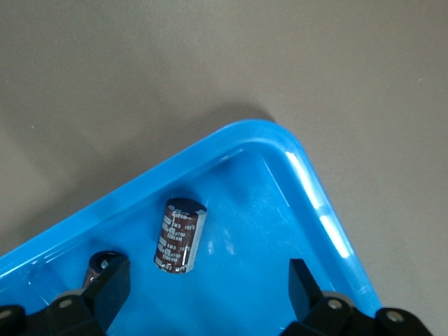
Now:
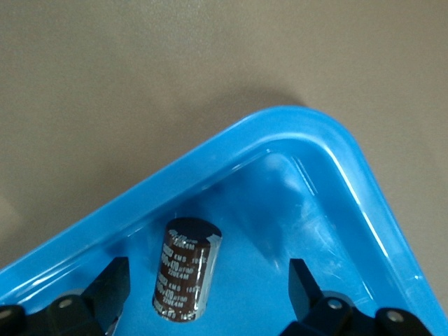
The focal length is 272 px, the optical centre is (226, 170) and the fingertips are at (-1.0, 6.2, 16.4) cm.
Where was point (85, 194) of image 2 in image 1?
[103, 178]
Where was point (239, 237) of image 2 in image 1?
[220, 213]
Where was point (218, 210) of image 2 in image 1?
[204, 192]
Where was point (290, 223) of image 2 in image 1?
[259, 204]
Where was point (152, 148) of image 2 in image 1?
[156, 145]
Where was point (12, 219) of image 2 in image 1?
[48, 195]
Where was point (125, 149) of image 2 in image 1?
[135, 144]
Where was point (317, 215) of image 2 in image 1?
[279, 199]
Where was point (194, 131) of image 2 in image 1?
[188, 133]
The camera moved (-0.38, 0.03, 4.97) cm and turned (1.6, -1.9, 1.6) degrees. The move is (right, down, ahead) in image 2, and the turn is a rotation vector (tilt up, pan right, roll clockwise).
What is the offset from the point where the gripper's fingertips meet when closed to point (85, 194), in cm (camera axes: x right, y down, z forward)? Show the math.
Match in image 1: (103, 178)
Lens distortion: small
With the camera's turn undone = (103, 178) rotated by (-1.6, 1.9, -1.6) degrees = (114, 189)
Disparity in x = 114 - 85 = 29 px
Pixels from centre = 114 - 226 = -112 px
Depth = (focal length * move right - pixels from centre * move ahead) / disparity = (272 * (-0.38) - (-112) * 4.97) / 29 = (-103.36 - (-556.64)) / 29 = 453.28 / 29 = 15.6 cm
Right of the camera = (x - centre x) * depth / focal length = (85 - 226) * 15.6 / 272 = -8.1 cm
Down from the camera = (y - centre y) * depth / focal length = (194 - 170) * 15.6 / 272 = 1.4 cm
Offset = (right, down, depth) - fingertips = (-8.1, 1.4, 15.6) - (-1.0, 6.2, 16.4) = (-7.1, -4.8, -0.8) cm
If I closed now, would that point be between the fingertips? no
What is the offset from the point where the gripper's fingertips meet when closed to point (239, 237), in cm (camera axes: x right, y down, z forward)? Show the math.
Match in image 1: (220, 213)
Lens distortion: small
With the camera's turn undone = (220, 213) rotated by (-1.6, 1.9, -1.6) degrees = (230, 221)
Disparity in y = 221 - 237 = -16 px
Pixels from centre = 221 - 170 = 51 px
Depth = (focal length * move down - pixels from centre * move ahead) / disparity = (272 * 0.03 - 51 * 4.97) / (-16) = (8.16 - 253.47) / (-16) = -245.31 / (-16) = 15.3 cm
Right of the camera = (x - centre x) * depth / focal length = (239 - 226) * 15.3 / 272 = 0.7 cm
Down from the camera = (y - centre y) * depth / focal length = (237 - 170) * 15.3 / 272 = 3.8 cm
Offset = (right, down, depth) - fingertips = (0.7, 3.8, 15.3) - (-1.0, 6.2, 16.4) = (1.7, -2.4, -1.1) cm
If I closed now, would that point be between the fingertips? no
